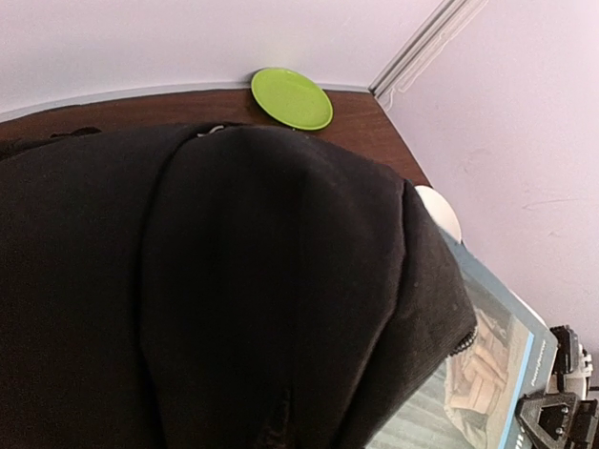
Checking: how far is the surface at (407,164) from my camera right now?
61.1 cm.
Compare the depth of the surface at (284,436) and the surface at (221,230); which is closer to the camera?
The surface at (284,436).
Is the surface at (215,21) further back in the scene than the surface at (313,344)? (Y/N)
Y.
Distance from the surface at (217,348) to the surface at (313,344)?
5.0 cm.
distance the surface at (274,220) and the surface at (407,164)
55.5 cm.
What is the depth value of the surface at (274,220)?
11.8 cm.
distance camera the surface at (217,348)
11.9 cm.
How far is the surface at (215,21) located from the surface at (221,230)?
39.7 cm.
